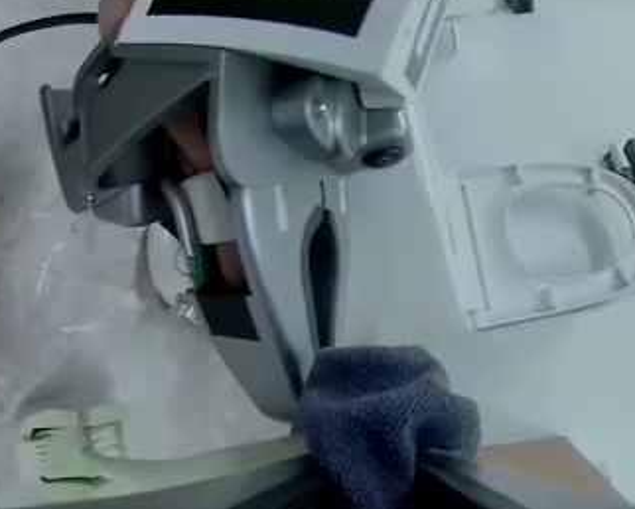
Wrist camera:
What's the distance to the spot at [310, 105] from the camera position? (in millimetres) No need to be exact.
71
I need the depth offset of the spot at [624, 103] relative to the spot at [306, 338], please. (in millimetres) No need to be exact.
607
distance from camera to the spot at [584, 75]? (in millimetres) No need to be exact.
822
